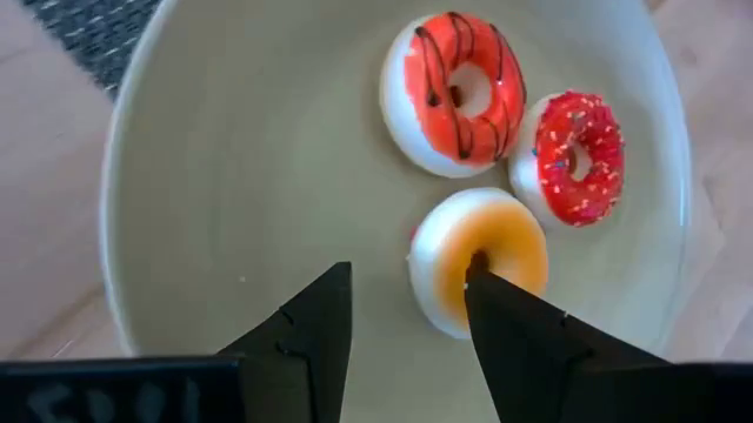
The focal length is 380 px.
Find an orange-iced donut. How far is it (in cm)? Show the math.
Position in the image: (517, 223)
Opposite edges: (415, 293), (535, 221)
Span in pixels = √((535 - 415)² + (293 - 221)²) = 140 px
True span ≈ 4.7 cm
Distance = focal length · true span / span in pixels = 380 · 4.7 / 140 = 12.8 cm
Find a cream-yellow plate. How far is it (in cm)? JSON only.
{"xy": [124, 187], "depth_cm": 7.8}
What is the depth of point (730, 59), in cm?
20.8
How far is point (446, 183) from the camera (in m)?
0.135
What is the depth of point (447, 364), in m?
0.139
